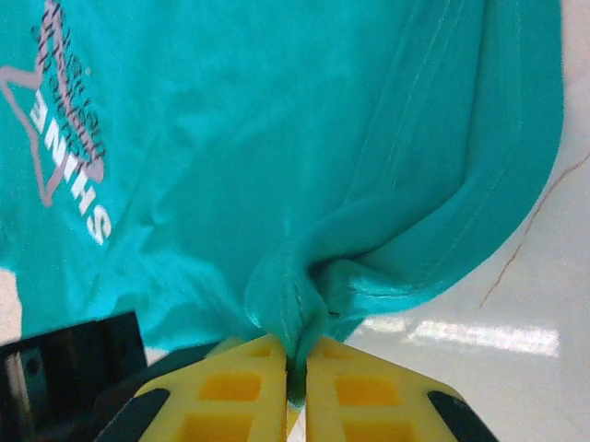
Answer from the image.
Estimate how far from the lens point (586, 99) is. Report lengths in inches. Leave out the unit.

4.6

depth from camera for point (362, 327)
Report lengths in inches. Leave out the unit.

7.4

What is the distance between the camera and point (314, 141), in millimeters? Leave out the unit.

166

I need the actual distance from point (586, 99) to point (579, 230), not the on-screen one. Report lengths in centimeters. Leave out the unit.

4.4

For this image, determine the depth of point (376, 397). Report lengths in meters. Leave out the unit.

0.071

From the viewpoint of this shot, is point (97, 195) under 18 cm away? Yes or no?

no

